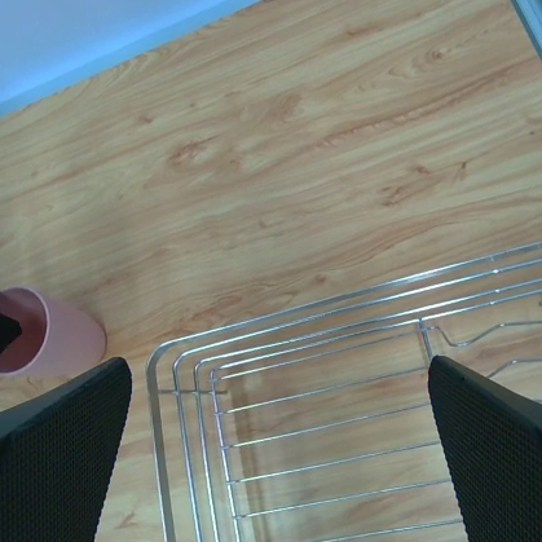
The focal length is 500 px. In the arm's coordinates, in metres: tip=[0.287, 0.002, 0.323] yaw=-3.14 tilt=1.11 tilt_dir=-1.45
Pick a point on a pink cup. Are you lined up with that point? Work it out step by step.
Pink cup: pixel (62, 343)
Where the gripper would land if lowered vertically: (366, 405)
Gap right in the image ≈ -0.253 m
Gap up in the image ≈ 0.052 m
Image right, in the arm's axes = (cos(yaw), sin(yaw)) = (cos(-3.14), sin(-3.14)) = (-1.000, -0.002)
Image up, in the arm's axes = (-sin(yaw), cos(yaw)) = (0.002, -1.000)
Move = gap right * image right + gap up * image up = -0.253 * (-1.000, -0.002) + 0.052 * (0.002, -1.000) = (0.253, -0.051) m
Target = tip + move = (0.287, 0.002) + (0.253, -0.051) = (0.540, -0.049) m
Length of the move = sqrt(0.253^2 + (-0.051)^2) = 0.258 m
Lined up (within 0.02 m)? 0.258 >= 0.02, so no
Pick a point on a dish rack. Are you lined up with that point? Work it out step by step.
Dish rack: pixel (307, 498)
Where the gripper would land if lowered vertically: (366, 405)
Gap right in the image ≈ -0.054 m
Gap up in the image ≈ -0.079 m
Image right, in the arm's axes = (cos(yaw), sin(yaw)) = (cos(-3.14), sin(-3.14)) = (-1.000, -0.002)
Image up, in the arm's axes = (-sin(yaw), cos(yaw)) = (0.002, -1.000)
Move = gap right * image right + gap up * image up = -0.054 * (-1.000, -0.002) + (-0.079) * (0.002, -1.000) = (0.054, 0.079) m
Target = tip + move = (0.287, 0.002) + (0.054, 0.079) = (0.341, 0.081) m
Length of the move = sqrt(0.054^2 + 0.079^2) = 0.096 m
Lined up (within 0.02 m)? 0.096 >= 0.02, so no
